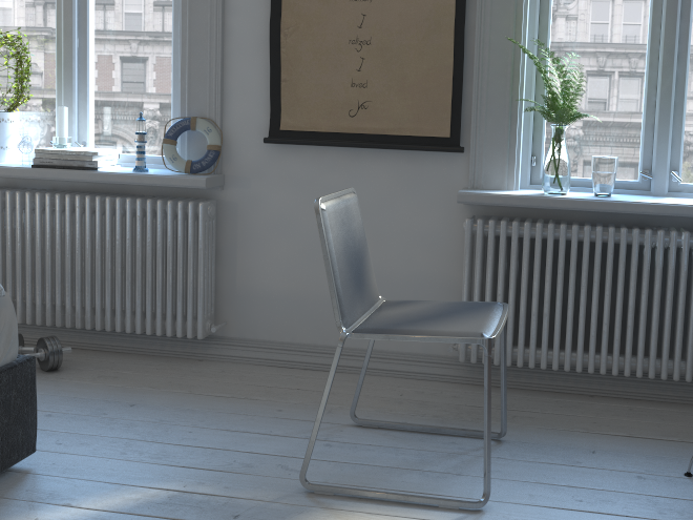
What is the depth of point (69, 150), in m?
3.75
